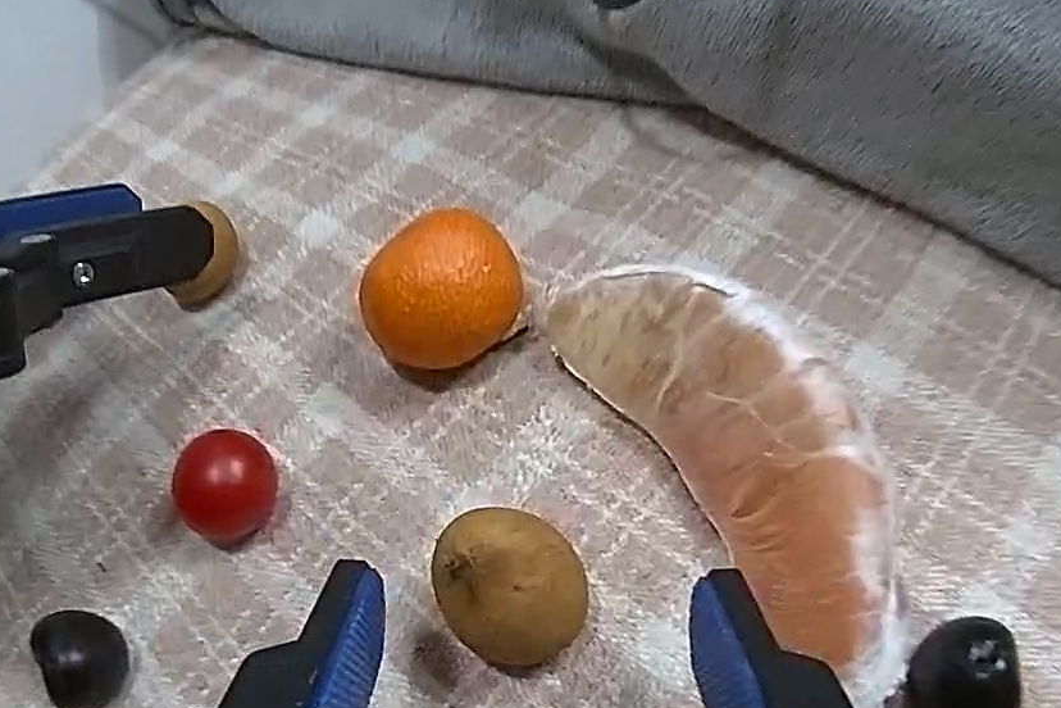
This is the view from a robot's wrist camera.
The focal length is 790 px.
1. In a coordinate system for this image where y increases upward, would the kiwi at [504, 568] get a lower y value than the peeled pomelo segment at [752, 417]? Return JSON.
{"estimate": "yes"}
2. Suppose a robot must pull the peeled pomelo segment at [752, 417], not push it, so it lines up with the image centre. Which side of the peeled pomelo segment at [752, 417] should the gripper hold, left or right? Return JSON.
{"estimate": "left"}
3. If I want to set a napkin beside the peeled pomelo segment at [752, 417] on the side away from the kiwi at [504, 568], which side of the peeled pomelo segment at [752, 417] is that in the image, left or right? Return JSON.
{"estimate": "right"}
